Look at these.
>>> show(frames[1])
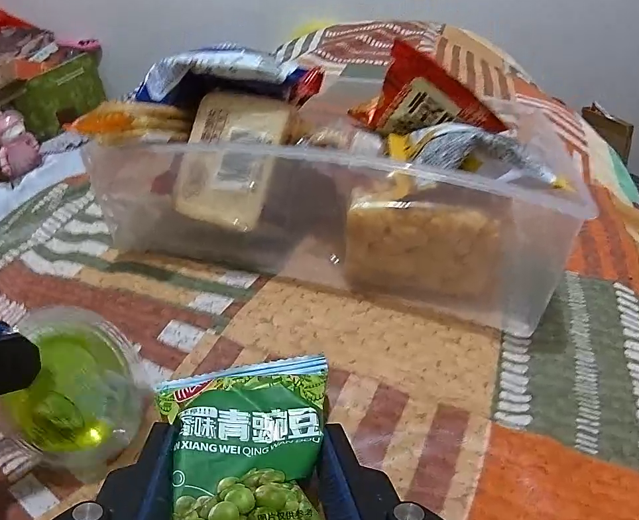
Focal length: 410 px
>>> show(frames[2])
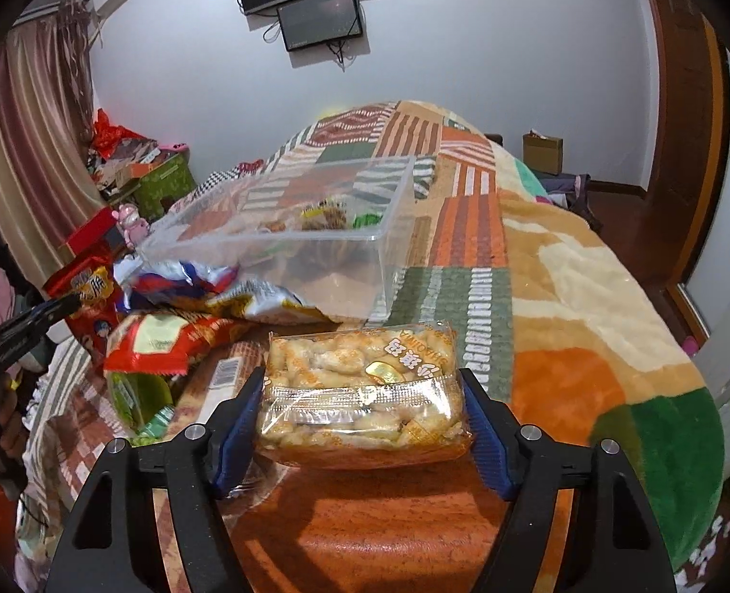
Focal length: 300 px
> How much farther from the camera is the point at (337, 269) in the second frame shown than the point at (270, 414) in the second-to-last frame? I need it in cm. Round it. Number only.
8
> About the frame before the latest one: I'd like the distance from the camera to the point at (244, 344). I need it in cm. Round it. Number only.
17
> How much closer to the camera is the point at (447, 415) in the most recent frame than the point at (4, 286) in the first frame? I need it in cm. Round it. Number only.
14
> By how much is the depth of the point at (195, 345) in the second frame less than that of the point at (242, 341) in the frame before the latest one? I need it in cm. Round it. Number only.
3
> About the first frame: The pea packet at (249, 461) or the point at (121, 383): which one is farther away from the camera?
point at (121, 383)
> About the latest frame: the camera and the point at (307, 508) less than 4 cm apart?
No
